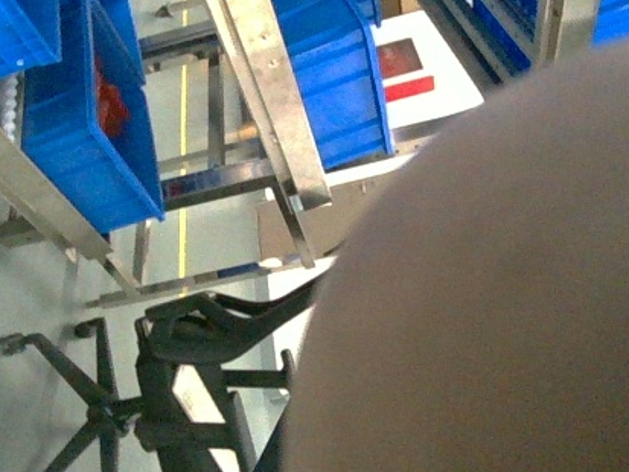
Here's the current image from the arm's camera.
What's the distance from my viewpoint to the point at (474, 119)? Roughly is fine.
9 cm
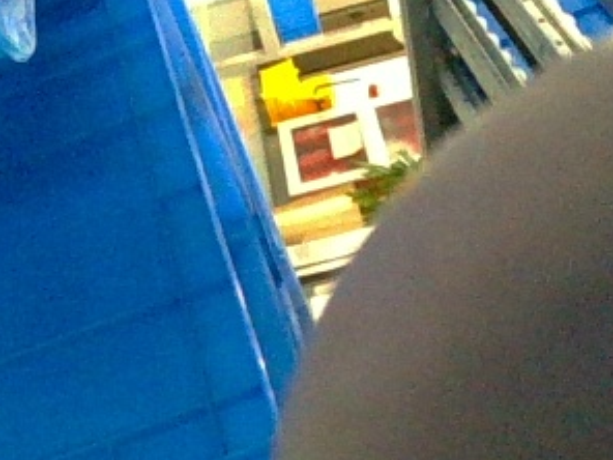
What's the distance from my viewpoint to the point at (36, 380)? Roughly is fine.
37 cm
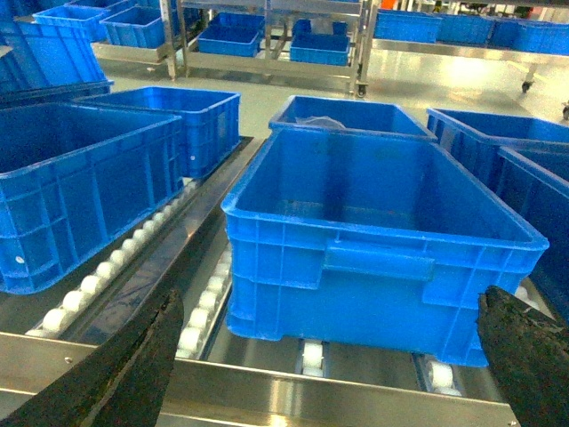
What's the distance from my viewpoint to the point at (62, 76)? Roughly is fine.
101 cm
